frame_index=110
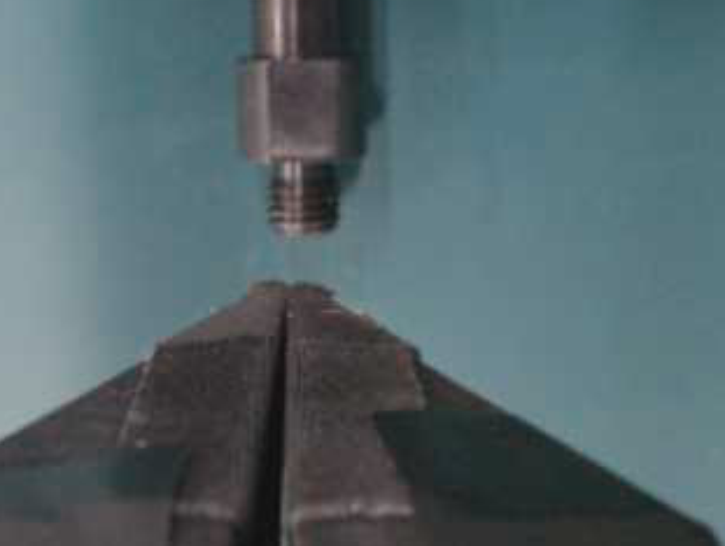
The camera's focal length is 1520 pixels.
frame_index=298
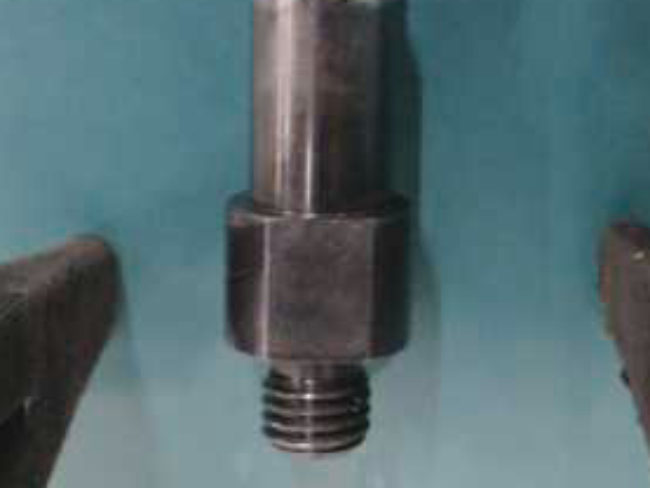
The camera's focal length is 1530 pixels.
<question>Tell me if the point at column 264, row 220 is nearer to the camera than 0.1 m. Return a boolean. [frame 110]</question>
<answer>False</answer>
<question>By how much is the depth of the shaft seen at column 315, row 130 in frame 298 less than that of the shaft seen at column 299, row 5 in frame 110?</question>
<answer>0.067 m</answer>
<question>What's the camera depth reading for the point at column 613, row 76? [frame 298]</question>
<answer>0.156 m</answer>
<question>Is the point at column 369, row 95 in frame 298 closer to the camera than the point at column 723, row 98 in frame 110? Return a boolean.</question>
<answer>True</answer>
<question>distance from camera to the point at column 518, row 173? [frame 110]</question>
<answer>0.233 m</answer>
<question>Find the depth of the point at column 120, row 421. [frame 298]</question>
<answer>0.166 m</answer>
